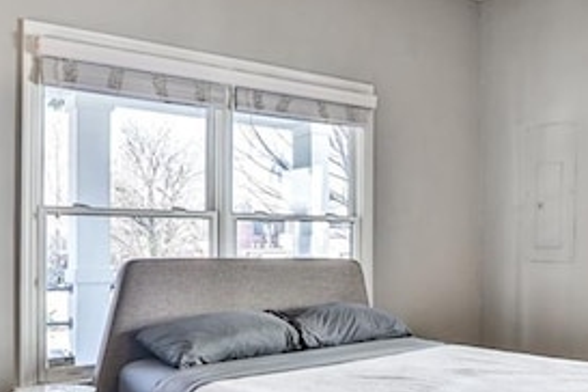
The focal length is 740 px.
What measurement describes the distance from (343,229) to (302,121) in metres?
0.69

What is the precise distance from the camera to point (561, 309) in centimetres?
449

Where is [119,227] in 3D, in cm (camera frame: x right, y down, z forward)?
(-82, 16, 372)

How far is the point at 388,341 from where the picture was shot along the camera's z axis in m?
3.75

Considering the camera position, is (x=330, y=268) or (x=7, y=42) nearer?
(x=7, y=42)

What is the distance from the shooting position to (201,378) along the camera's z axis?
292cm

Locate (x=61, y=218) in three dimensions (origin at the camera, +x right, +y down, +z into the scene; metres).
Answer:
(-1.04, 0.11, 3.55)

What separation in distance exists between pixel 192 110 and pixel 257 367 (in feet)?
4.84

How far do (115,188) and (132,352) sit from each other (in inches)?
31.5

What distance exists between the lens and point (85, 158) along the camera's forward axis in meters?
3.64

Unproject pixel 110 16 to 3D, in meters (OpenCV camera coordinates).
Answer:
(-0.84, -0.84, 3.70)

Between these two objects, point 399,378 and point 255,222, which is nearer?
point 399,378

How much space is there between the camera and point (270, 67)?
417 cm

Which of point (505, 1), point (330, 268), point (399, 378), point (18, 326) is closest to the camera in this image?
point (399, 378)

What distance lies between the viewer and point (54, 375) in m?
3.47

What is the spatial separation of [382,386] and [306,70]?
88.0 inches

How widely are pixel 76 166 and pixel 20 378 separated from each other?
97 cm

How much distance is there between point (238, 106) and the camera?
13.3 feet

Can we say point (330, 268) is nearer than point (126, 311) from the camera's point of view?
No

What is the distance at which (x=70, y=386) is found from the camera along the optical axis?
319cm

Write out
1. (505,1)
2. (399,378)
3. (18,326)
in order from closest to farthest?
1. (399,378)
2. (18,326)
3. (505,1)

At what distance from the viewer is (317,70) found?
14.4 feet

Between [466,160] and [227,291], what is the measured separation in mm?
2144
